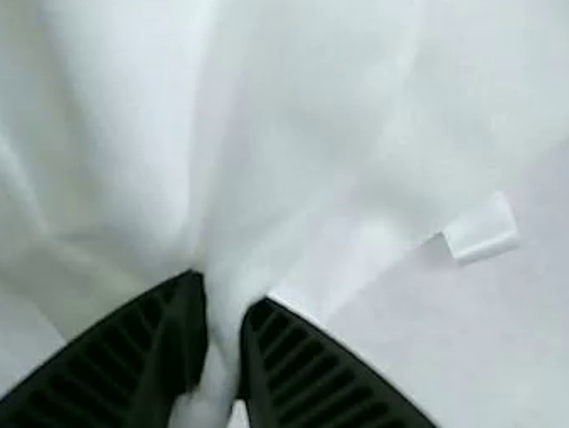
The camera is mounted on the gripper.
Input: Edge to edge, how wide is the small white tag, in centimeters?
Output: 1.4
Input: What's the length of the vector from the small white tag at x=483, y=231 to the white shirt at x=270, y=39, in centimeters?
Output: 5.7
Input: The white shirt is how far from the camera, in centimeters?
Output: 14.3
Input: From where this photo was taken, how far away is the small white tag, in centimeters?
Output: 15.2
